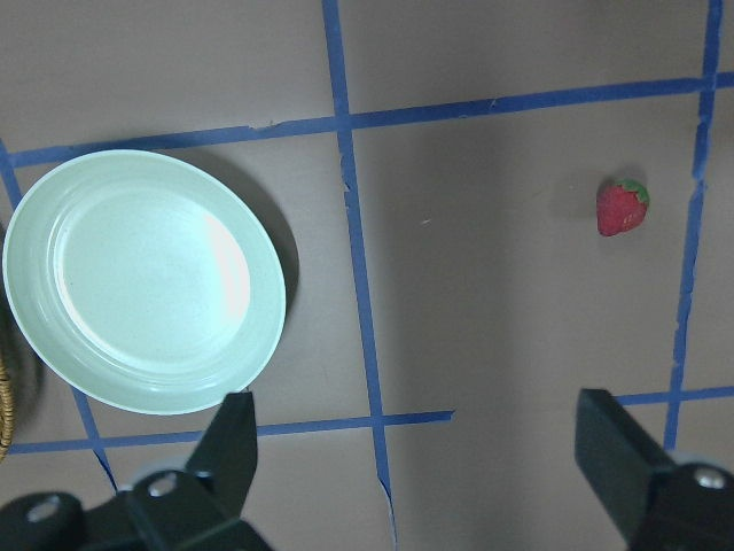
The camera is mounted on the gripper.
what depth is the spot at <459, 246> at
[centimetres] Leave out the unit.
38.4

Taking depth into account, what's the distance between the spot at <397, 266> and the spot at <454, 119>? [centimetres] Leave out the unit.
10.9

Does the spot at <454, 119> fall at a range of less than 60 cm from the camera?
Yes.

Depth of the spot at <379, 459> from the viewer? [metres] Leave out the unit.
0.449

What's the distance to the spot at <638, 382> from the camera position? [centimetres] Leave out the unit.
42.1

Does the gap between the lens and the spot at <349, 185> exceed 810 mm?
No.

